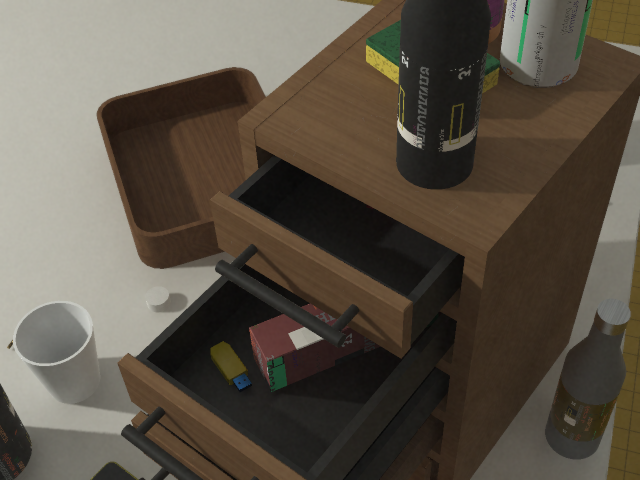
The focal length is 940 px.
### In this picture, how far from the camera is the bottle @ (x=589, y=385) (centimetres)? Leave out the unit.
91.9

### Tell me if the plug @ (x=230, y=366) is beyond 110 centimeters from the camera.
nope

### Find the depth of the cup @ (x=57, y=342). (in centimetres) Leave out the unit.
110.4

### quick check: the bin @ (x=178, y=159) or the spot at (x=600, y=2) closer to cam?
bin @ (x=178, y=159)

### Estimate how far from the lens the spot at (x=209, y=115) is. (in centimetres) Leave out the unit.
140.7

